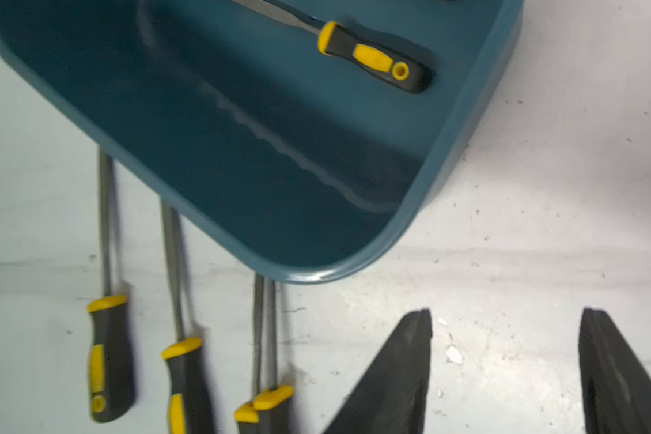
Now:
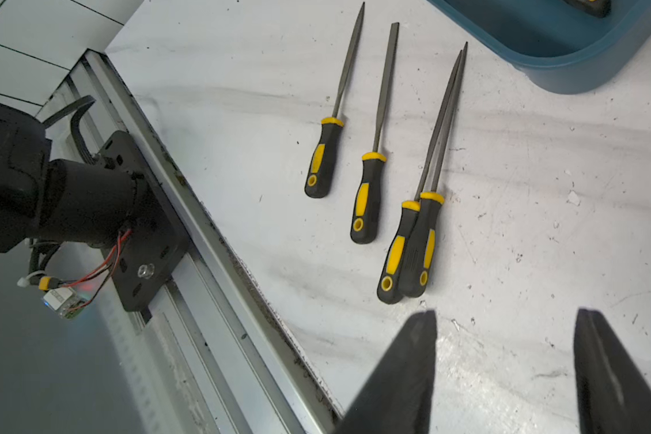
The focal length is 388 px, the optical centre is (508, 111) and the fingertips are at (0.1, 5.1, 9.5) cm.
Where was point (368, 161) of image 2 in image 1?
[174, 359]
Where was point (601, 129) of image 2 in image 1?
[471, 256]
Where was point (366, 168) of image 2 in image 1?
[173, 370]
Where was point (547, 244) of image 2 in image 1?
[434, 421]
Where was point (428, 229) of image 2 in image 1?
out of view
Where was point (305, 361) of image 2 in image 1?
out of view
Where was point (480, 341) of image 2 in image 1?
out of view
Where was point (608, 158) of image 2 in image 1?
[487, 295]
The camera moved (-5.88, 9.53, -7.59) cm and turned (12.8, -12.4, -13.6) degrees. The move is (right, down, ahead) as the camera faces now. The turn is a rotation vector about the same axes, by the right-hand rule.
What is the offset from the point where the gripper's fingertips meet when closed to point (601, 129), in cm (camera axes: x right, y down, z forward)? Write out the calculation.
Match in image 1: (471, 256)
Lens distortion: small
Corrected for the turn = (471, 256) rotated by (-12.8, 12.4, 13.6) degrees = (508, 359)
Parallax in y = 359 - 129 = 230 px
Pixels from centre = 359 - 111 = 248 px
Depth = (focal length · move down - pixels from centre · move ahead) / parallax = (388 · 9.53 - 248 · (-7.59)) / 230 = (3697.64 - (-1882.32)) / 230 = 5579.96 / 230 = 24.3 cm
Right of the camera = (x - centre x) · depth / focal length = (601 - 508) · 24.3 / 388 = 5.8 cm
Down from the camera = (y - centre y) · depth / focal length = (129 - 111) · 24.3 / 388 = 1.1 cm
Offset = (right, down, depth) - fingertips = (5.8, 1.1, 24.3) - (0.1, 5.1, 9.5) = (5.7, -4.0, 14.8) cm
Is that point where the fingertips would close? no
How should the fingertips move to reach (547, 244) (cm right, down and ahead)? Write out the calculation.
Match in image 1: (434, 421)
Lens distortion: small
Corrected for the turn = (434, 421) rotated by (-12.8, 12.4, 13.6) degrees = (416, 553)
Parallax in y = 553 - 244 = 309 px
Pixels from centre = 553 - 111 = 442 px
Depth = (focal length · move down - pixels from centre · move ahead) / parallax = (388 · 9.53 - 442 · (-7.59)) / 309 = (3697.64 - (-3354.78)) / 309 = 7052.42 / 309 = 22.8 cm
Right of the camera ≈ 2.3 cm
Down from the camera ≈ 7.3 cm
Offset = (right, down, depth) - fingertips = (2.3, 7.3, 22.8) - (0.1, 5.1, 9.5) = (2.2, 2.2, 13.3) cm
Is that point where the fingertips would close? no
